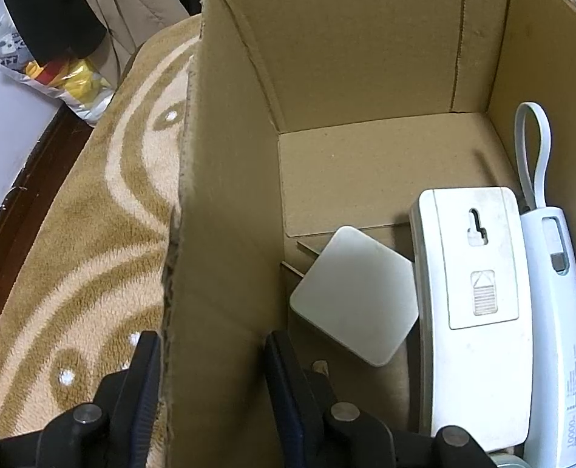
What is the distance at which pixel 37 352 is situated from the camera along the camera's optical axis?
20.0cm

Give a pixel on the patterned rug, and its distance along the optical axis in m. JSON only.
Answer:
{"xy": [97, 238], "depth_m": 0.241}

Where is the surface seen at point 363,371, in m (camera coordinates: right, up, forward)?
(0.034, -0.058, 0.152)

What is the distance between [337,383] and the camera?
0.152 meters

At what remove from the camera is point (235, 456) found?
0.089 m

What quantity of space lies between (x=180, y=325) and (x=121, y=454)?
0.031m

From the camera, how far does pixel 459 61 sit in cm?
17.2

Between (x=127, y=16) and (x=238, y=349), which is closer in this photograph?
(x=238, y=349)

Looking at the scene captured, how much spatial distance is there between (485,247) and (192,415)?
12.2cm

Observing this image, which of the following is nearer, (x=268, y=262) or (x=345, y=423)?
(x=345, y=423)

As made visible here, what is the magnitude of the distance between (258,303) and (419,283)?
6.7cm

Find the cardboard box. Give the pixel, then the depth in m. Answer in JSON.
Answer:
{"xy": [346, 50], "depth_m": 0.169}

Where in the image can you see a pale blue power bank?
(555, 335)

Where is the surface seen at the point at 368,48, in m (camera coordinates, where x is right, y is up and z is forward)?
(0.044, 0.091, 0.168)

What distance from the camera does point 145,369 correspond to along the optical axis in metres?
0.087

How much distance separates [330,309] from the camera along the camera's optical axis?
15.0 cm

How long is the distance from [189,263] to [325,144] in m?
0.152

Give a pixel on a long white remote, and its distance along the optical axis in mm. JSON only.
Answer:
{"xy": [476, 311], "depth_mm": 129}

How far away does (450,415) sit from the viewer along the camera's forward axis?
0.390 feet

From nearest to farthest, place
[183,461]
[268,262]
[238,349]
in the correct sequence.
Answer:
[183,461], [238,349], [268,262]

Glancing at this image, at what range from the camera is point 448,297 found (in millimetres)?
132
